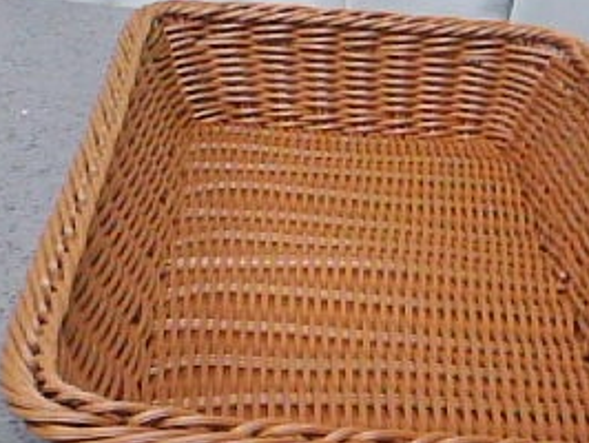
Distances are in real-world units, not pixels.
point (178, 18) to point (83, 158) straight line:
17 centimeters
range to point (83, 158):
41 centimeters
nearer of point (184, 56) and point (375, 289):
Point (375, 289)
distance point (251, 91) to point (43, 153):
11 centimeters
